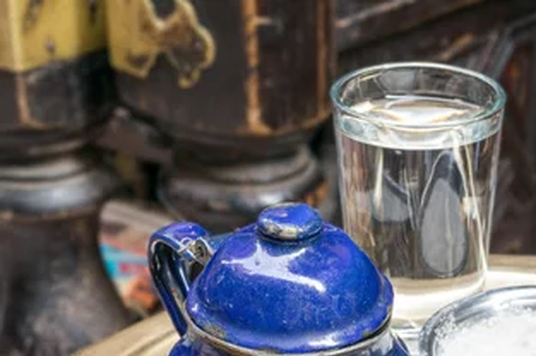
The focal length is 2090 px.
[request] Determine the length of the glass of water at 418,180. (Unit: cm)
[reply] 12.1 cm
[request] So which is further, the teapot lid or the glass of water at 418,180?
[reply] the glass of water
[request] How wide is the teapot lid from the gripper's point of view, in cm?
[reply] 6.9 cm
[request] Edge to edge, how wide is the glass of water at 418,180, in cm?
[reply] 6.4 cm
